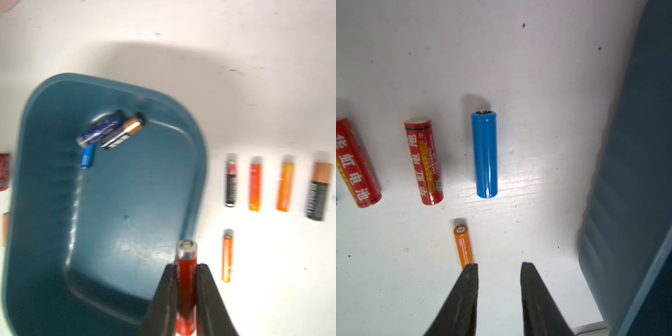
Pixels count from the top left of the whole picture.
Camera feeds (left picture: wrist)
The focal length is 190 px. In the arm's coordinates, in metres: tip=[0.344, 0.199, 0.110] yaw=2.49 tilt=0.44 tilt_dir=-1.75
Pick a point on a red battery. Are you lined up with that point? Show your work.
Red battery: at (185, 255)
Going straight down, the gripper lands at: (182, 275)
Offset right in the image ≈ 0.004 m
Offset up in the image ≈ 0.016 m
Image right, in the arm's axes = (cos(yaw), sin(yaw)) = (cos(2.49), sin(2.49)) = (-0.795, 0.606)
Image up, in the arm's axes = (-sin(yaw), cos(yaw)) = (-0.606, -0.795)
Move = offset right × image right + offset up × image up = 0.004 × (-0.795, 0.606) + 0.016 × (-0.606, -0.795) = (-0.013, -0.010) m
Goal = tip + move = (0.344, 0.199) + (-0.013, -0.010) = (0.331, 0.189) m
Length of the move = √((-0.013)² + (-0.010)²) = 0.016 m
Lined up (within 0.02 m)? 0.016 < 0.02, so yes
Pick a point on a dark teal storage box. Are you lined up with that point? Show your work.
Dark teal storage box: at (145, 189)
Going straight down, the gripper lands at: (182, 275)
Offset right in the image ≈ -0.062 m
Offset up in the image ≈ 0.020 m
Image right, in the arm's axes = (cos(yaw), sin(yaw)) = (cos(2.49), sin(2.49)) = (-0.795, 0.606)
Image up, in the arm's axes = (-sin(yaw), cos(yaw)) = (-0.606, -0.795)
Move = offset right × image right + offset up × image up = -0.062 × (-0.795, 0.606) + 0.020 × (-0.606, -0.795) = (0.037, -0.053) m
Goal = tip + move = (0.344, 0.199) + (0.037, -0.053) = (0.381, 0.146) m
Length of the move = √(0.037² + (-0.053)²) = 0.065 m
Lined up (within 0.02 m)? 0.065 ≥ 0.02, so no
